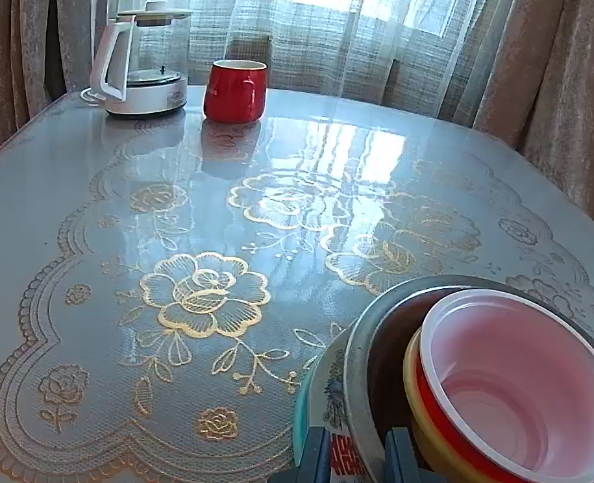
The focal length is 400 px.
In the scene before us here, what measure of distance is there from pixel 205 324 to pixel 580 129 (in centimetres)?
102.7

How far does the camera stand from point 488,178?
587 mm

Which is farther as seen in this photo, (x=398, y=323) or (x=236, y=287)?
(x=236, y=287)

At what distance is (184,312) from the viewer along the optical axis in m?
0.255

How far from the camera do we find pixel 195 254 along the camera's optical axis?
307mm

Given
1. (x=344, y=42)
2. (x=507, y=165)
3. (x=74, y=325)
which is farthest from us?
(x=344, y=42)

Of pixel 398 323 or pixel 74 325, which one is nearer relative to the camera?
pixel 398 323

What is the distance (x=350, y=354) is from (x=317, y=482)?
0.073 metres

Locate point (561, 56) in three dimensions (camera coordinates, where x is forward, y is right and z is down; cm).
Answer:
(80.4, 64.8, -53.8)

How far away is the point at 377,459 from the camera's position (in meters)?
0.117

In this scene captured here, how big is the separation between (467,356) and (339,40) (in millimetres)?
971

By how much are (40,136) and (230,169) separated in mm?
327

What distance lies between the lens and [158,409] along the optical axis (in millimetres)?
192

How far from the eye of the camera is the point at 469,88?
1029 mm

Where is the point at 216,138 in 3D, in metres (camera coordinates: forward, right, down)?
(0.518, -0.109, -0.141)

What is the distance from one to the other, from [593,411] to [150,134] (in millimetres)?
558

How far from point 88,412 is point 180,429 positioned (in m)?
0.055

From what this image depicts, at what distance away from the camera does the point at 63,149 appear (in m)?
0.457

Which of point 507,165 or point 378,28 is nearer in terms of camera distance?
point 507,165

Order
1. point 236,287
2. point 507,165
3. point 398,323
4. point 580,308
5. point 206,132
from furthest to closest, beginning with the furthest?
point 507,165
point 206,132
point 580,308
point 236,287
point 398,323

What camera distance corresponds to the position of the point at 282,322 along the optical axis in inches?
10.21

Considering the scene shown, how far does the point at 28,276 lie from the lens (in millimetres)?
263

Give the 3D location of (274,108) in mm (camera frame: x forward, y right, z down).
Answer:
(671, -44, -235)
